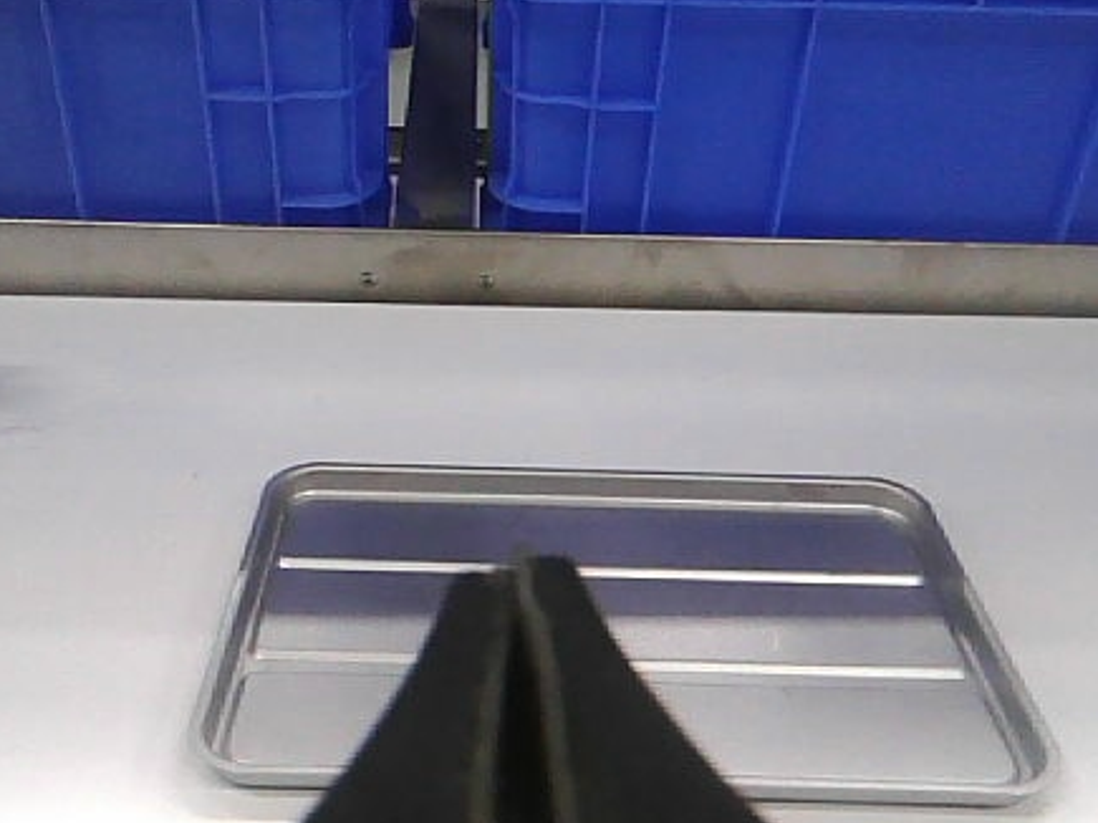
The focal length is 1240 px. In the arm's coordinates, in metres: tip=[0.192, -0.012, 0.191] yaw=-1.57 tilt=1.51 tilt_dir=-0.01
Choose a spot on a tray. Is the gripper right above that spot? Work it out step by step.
Tray: at (803, 723)
Where the gripper would land: below the image
Error right in the image ≈ 0.092 m
Error up in the image ≈ 0.186 m
Image right, in the arm's axes = (cos(yaw), sin(yaw)) = (cos(-1.57), sin(-1.57)) = (0.001, -1.000)
Image up, in the arm's axes = (-sin(yaw), cos(yaw)) = (1.000, 0.001)
Move = error right × image right + error up × image up = 0.092 × (0.001, -1.000) + 0.186 × (1.000, 0.001) = (0.186, -0.092) m
Goal = tip + move = (0.192, -0.012) + (0.186, -0.092) = (0.378, -0.104) m
Distance to move = √(0.186² + (-0.092)²) = 0.208 m
Lined up (within 0.02 m)? 0.208 ≥ 0.02, so no
